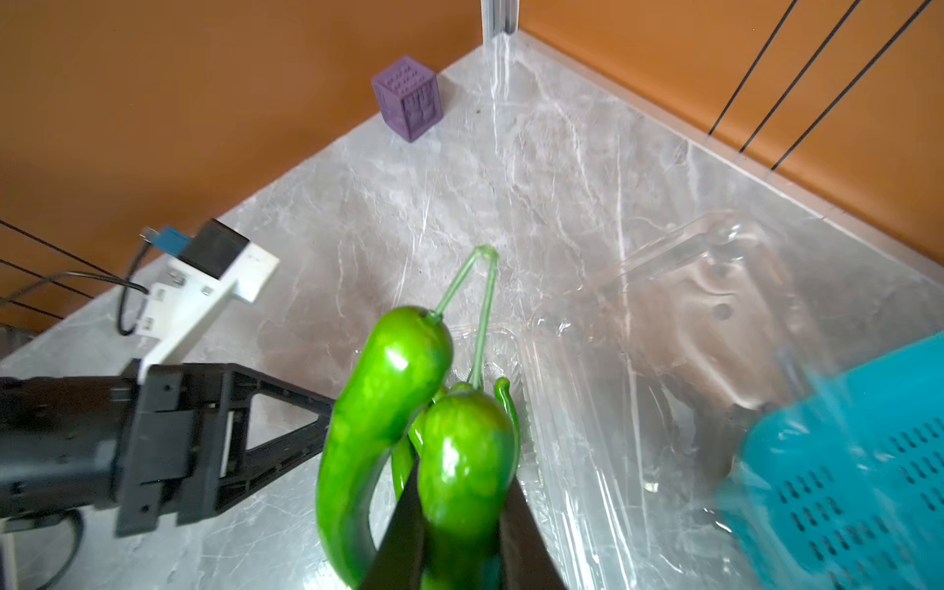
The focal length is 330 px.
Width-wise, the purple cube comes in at 0.08 m.
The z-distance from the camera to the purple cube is 0.37 m.
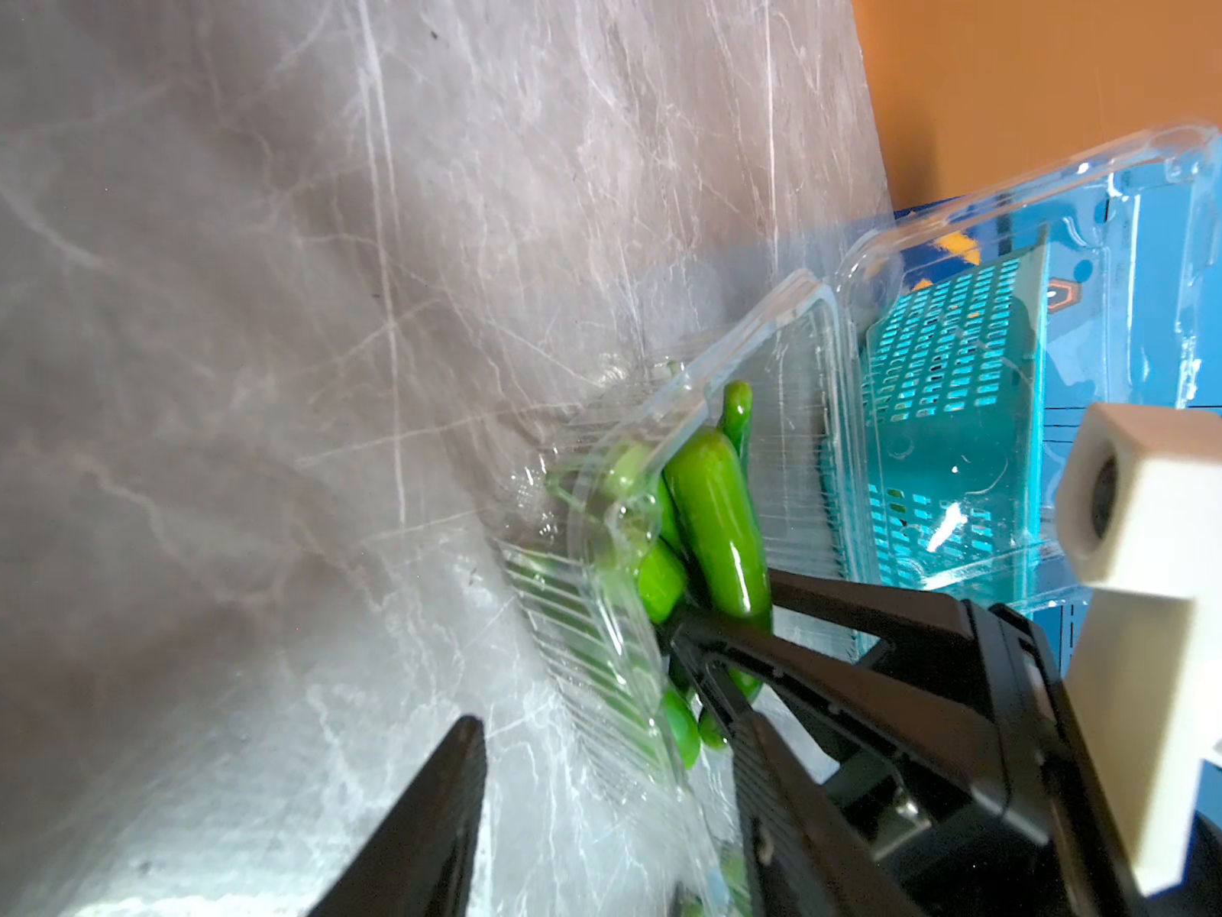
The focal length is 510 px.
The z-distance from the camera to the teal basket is 0.30 m.
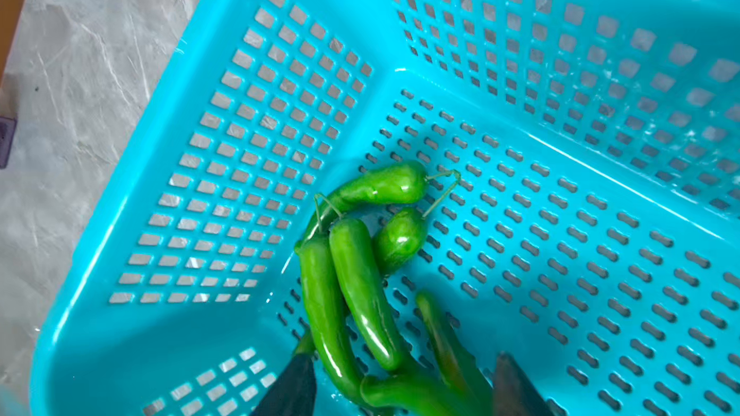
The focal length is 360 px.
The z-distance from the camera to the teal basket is 0.12 m.
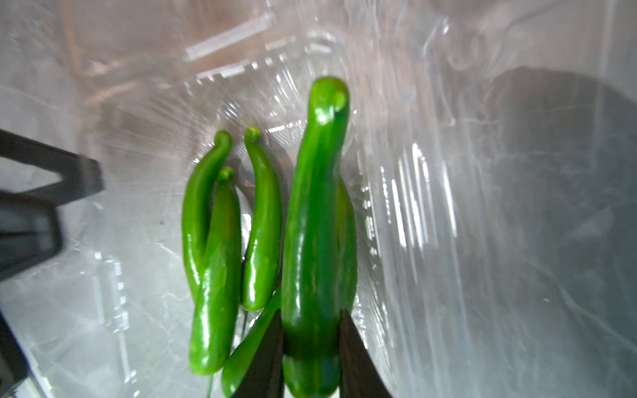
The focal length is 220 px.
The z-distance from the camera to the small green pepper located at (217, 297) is 0.12 m.
